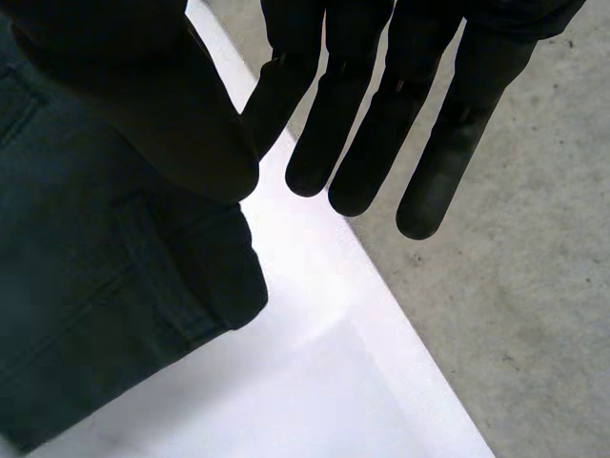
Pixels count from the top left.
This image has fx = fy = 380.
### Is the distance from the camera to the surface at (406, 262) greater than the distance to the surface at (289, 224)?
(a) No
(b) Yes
(b)

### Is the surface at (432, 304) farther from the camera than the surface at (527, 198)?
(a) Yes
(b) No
(a)

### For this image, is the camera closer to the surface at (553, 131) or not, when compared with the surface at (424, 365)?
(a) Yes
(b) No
(a)

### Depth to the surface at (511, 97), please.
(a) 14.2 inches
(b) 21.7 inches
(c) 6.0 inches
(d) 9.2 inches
(b)

